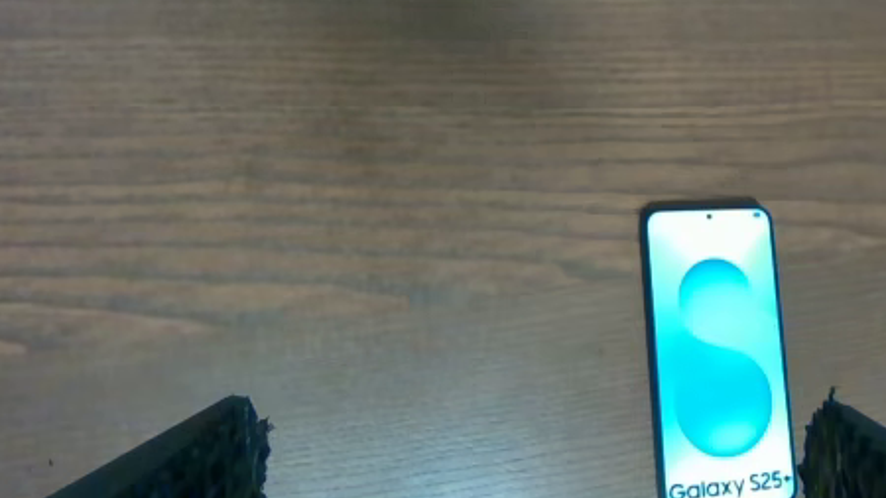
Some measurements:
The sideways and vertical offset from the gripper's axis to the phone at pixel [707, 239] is 8.9 cm right and 9.2 cm down.
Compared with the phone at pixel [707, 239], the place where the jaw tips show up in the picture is lower.
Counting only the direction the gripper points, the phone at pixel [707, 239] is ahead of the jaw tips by 22.8 cm.
